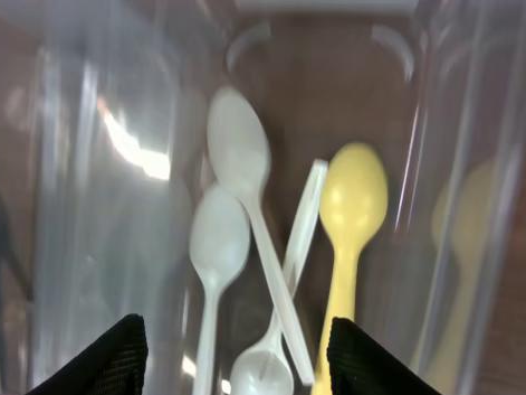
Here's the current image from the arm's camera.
If this photo were printed on clear film and viewed from the front, would the white spoon at (260, 374) be on the right or left of the yellow spoon at (353, 203)? left
If you cropped inward from the left edge of this photo, which would be cut off first, the yellow spoon at (353, 203) or the white spoon at (260, 374)? the white spoon
